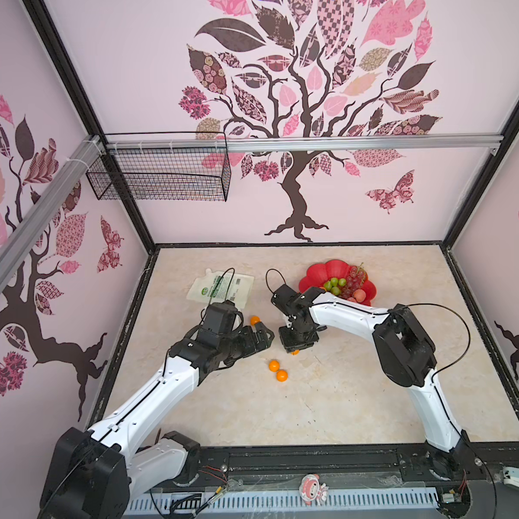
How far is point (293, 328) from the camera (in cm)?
82.8
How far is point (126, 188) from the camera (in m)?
1.043
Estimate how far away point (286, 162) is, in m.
1.018
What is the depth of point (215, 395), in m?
0.882
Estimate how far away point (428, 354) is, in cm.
58.1
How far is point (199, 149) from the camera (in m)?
0.929
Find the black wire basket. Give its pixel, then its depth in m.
(152, 174), 1.221 m
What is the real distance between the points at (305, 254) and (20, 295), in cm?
84.7
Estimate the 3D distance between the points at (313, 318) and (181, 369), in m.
0.302
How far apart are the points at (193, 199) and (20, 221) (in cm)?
38.8
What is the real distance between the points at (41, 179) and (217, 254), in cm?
59.5
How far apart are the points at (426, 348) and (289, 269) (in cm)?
64.3
